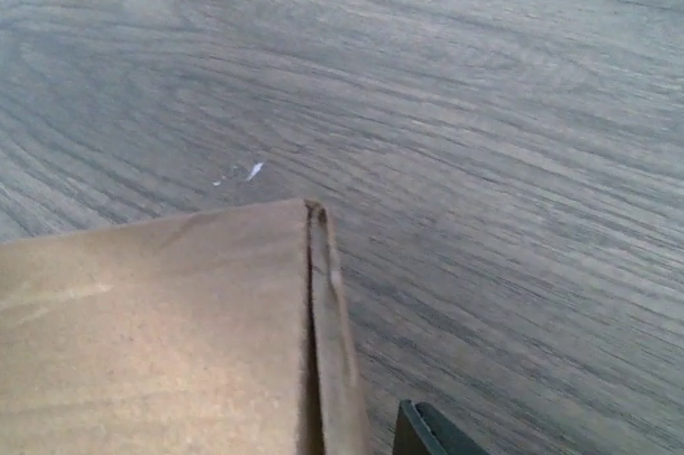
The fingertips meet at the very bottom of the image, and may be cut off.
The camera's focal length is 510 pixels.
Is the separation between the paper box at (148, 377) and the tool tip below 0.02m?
No.
